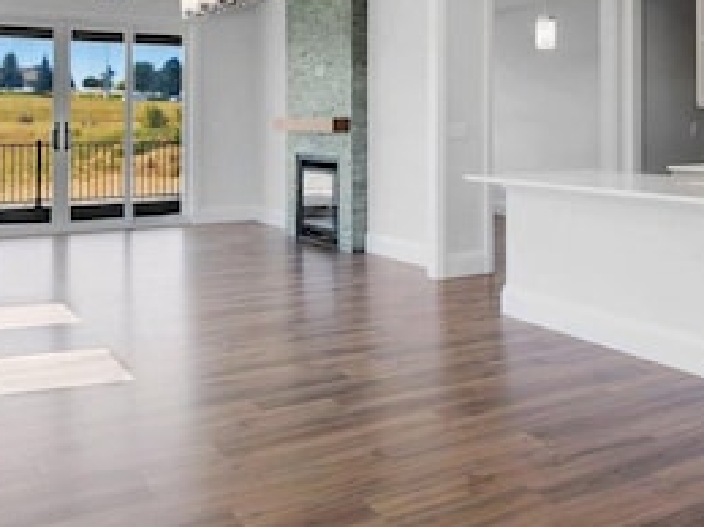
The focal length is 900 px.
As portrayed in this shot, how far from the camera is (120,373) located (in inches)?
180

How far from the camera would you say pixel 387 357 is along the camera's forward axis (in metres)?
4.70

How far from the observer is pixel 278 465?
3308 millimetres

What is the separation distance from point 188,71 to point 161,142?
2.91 ft

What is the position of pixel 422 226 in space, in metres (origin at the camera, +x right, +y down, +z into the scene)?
(0.63, -0.34, 7.79)

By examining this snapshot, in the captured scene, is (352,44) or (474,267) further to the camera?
(352,44)

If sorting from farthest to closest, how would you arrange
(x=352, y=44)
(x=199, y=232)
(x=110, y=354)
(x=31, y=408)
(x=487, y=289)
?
(x=199, y=232)
(x=352, y=44)
(x=487, y=289)
(x=110, y=354)
(x=31, y=408)

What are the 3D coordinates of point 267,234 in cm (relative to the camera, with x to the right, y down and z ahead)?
(-87, -34, 977)

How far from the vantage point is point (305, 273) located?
7376 millimetres

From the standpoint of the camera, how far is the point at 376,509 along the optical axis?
9.60 feet

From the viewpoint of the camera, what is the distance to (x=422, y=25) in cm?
758

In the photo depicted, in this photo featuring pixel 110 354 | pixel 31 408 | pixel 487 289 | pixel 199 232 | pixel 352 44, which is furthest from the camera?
pixel 199 232

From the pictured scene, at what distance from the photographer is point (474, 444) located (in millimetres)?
3437

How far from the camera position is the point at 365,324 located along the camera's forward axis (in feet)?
17.9

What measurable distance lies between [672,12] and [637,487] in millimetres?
6023

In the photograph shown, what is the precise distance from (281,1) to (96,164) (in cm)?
277

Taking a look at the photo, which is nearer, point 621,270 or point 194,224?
point 621,270

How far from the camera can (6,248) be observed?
893cm

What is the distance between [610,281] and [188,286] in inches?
129

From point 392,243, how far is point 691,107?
10.0 feet

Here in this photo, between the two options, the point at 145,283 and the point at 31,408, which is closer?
the point at 31,408

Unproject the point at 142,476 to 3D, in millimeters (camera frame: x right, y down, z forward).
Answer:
(-697, 706, 3273)

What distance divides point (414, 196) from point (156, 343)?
3330 millimetres
